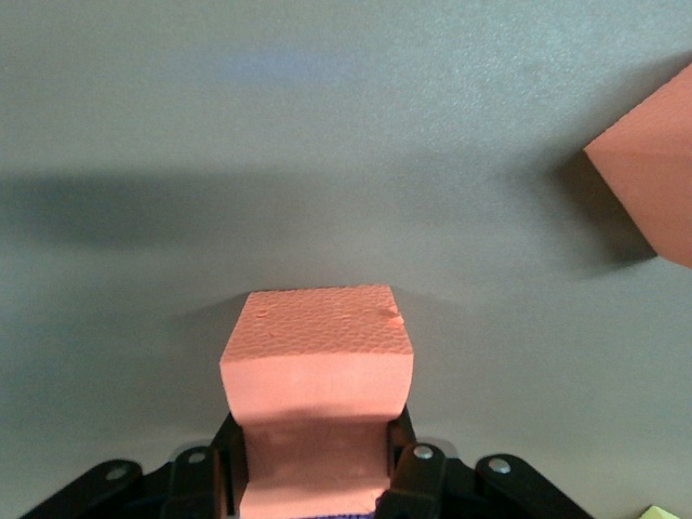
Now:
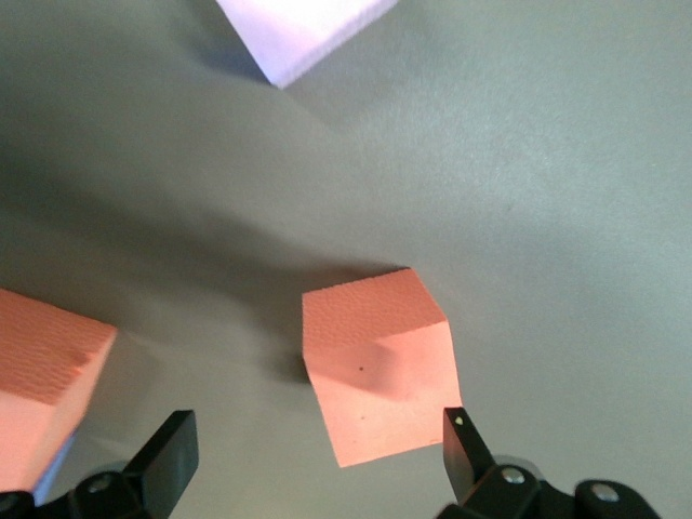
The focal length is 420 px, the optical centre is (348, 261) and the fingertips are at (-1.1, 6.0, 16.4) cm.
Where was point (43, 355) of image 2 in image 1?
[352, 320]
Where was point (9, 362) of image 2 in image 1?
[330, 332]
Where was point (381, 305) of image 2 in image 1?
out of view
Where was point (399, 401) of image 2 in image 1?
out of view
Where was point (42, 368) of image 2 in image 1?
[364, 328]
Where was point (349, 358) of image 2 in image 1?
out of view
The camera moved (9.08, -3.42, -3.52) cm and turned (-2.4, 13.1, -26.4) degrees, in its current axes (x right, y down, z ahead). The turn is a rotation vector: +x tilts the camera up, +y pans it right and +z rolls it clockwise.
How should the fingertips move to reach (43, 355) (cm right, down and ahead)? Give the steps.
Same point in image 1: (352, 320)
Lens distortion: small
Corrected for the turn = (352, 320) rotated by (2.4, -13.1, 26.4) degrees = (234, 278)
Parallax in x = 234 - 43 = 191 px
Pixels from centre = 234 - 348 = -114 px
Depth = (focal length * move right - pixels from centre * move ahead) / parallax = (420 * 9.08 - (-114) * (-3.52)) / 191 = (3813.6 - 401.28) / 191 = 3412.32 / 191 = 17.9 cm
Right of the camera: about -13.2 cm
Down from the camera: about 4.1 cm
Offset = (right, down, depth) - fingertips = (-13.2, 4.1, 17.9) - (-1.1, 6.0, 16.4) = (-12.1, -1.9, 1.5) cm
Between the fingers? no
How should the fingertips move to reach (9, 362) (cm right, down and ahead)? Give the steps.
Same point in image 1: (330, 332)
Lens distortion: small
Corrected for the turn = (330, 332) rotated by (2.4, -13.1, 26.4) degrees = (207, 279)
Parallax in x = 207 - 9 = 198 px
Pixels from centre = 207 - 348 = -141 px
Depth = (focal length * move right - pixels from centre * move ahead) / parallax = (420 * 9.08 - (-141) * (-3.52)) / 198 = (3813.6 - 496.32) / 198 = 3317.28 / 198 = 16.8 cm
Right of the camera: about -13.8 cm
Down from the camera: about 4.1 cm
Offset = (right, down, depth) - fingertips = (-13.8, 4.1, 16.8) - (-1.1, 6.0, 16.4) = (-12.7, -1.9, 0.4) cm
Between the fingers? no
